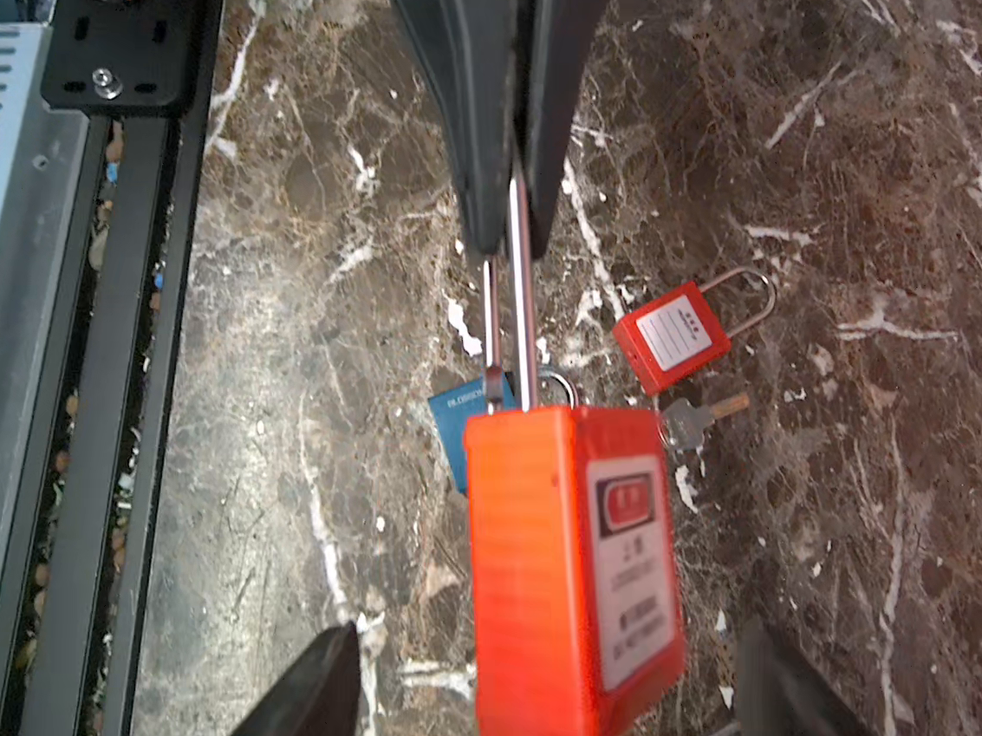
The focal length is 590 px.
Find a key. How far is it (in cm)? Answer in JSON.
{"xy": [686, 420], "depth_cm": 29.9}
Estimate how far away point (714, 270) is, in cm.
32.7
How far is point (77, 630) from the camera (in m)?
0.249
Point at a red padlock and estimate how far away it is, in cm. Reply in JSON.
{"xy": [668, 336], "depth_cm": 29.2}
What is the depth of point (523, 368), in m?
0.095
